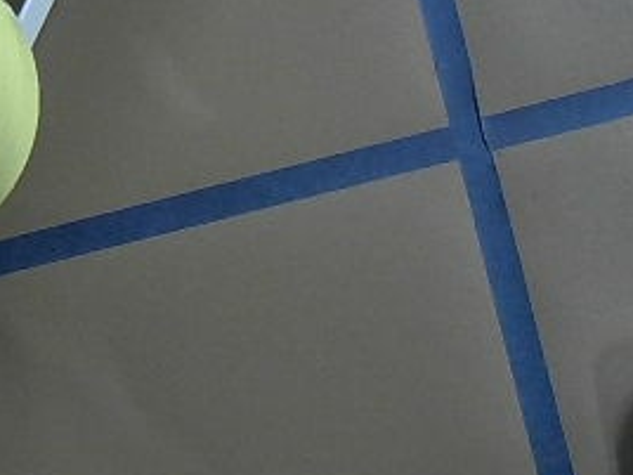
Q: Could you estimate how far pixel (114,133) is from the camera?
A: The depth is 31.6 centimeters.
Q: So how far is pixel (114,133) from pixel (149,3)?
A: I get 3.8 centimeters.
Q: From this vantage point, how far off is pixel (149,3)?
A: Close to 31.6 centimeters.
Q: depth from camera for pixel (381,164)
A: I'd estimate 30.9 centimeters.
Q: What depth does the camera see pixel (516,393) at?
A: Looks like 30.5 centimeters.
